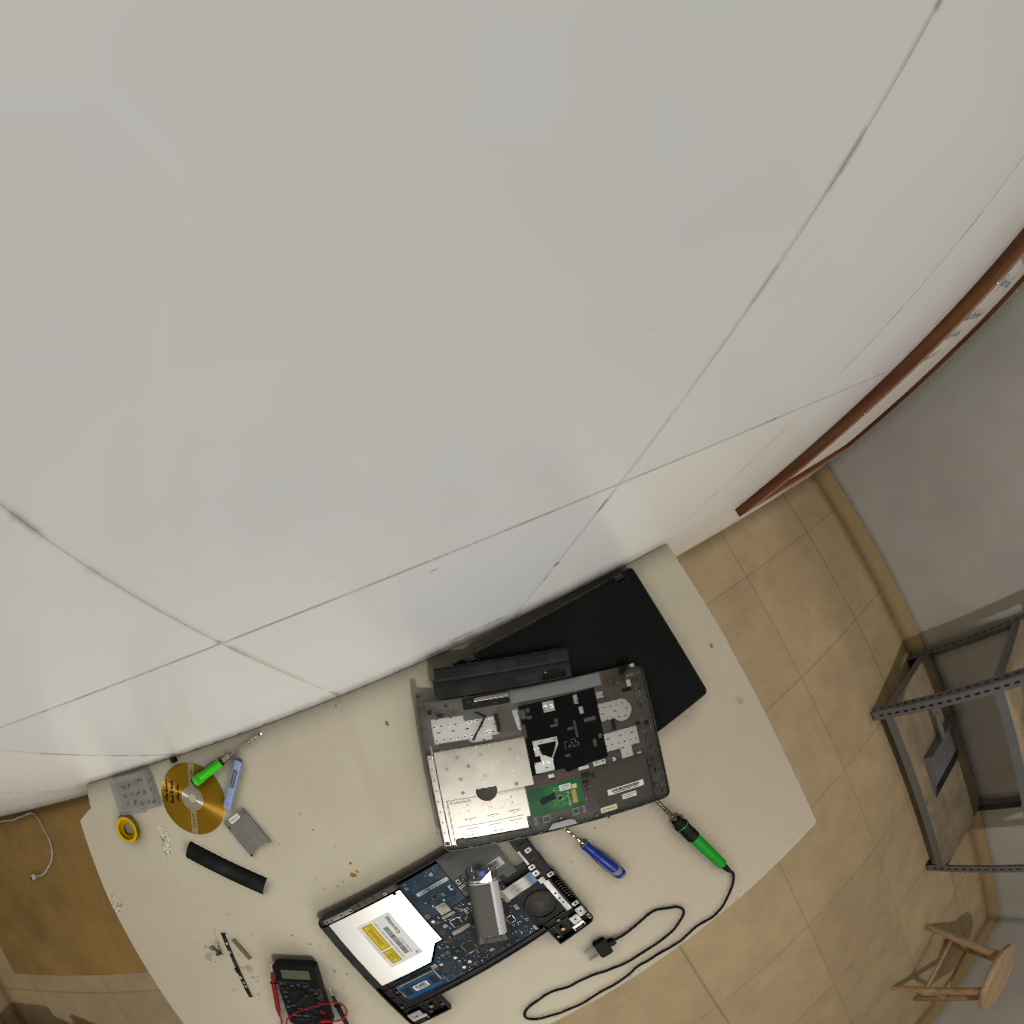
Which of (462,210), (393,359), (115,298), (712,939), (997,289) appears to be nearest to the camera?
(115,298)

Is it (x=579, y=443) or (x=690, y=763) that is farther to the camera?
(x=690, y=763)

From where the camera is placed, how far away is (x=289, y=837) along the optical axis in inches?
20.87

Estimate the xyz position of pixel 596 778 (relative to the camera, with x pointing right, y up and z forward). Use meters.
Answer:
(0.126, -0.397, 0.616)

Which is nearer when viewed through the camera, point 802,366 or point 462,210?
point 462,210

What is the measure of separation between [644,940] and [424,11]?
966 millimetres

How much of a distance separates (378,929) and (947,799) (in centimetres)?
207.5

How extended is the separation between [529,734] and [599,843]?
0.763ft

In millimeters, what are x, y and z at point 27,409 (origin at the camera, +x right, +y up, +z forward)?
(-113, 24, 66)

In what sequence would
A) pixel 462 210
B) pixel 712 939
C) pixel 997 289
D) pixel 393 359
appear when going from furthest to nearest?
pixel 712 939, pixel 997 289, pixel 393 359, pixel 462 210

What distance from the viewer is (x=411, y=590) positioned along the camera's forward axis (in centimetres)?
33.9

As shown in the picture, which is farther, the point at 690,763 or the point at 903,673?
the point at 903,673

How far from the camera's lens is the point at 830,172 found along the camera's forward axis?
0.120m

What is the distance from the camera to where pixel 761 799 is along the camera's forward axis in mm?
673

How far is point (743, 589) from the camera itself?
54.41 inches

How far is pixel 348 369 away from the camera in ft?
0.400

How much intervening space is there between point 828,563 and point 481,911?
5.391ft

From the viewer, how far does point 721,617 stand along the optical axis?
4.344 feet

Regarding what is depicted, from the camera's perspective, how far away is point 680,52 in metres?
0.067

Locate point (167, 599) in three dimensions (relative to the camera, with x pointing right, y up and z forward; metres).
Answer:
(-0.157, -0.040, 0.172)

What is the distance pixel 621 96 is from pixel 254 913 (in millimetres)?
906

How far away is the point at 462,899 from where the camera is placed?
0.526m

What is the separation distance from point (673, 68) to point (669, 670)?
0.779 m
